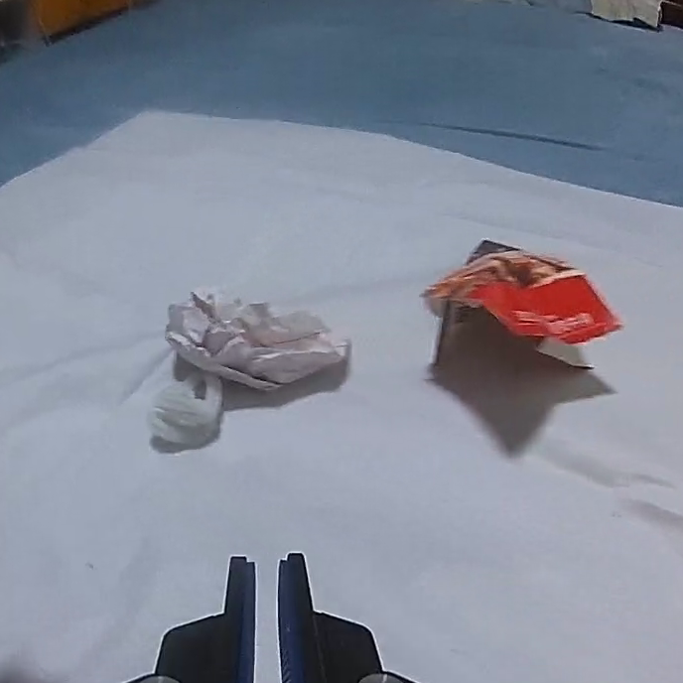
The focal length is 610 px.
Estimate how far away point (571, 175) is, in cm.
48.0
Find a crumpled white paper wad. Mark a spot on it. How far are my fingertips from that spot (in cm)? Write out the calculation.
Where the fingertips would meet: at (265, 587), depth ≈ 12.9 cm
Crumpled white paper wad: at (249, 344), depth ≈ 29.7 cm
Forward = object depth - fingertip depth = 29.7 - 12.9 = 16.8 cm
Right of the fingertips ≈ -0.6 cm
Down from the fingertips ≈ -7.3 cm
Distance = √(forward² + right² + down²) = √(16.8² + (-0.6)² + (-7.3)²) = 18.3 cm
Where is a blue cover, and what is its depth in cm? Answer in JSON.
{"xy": [359, 72], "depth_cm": 76.4}
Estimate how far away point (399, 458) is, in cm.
25.7
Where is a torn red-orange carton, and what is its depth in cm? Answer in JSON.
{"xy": [523, 320], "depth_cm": 25.8}
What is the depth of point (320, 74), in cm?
77.8
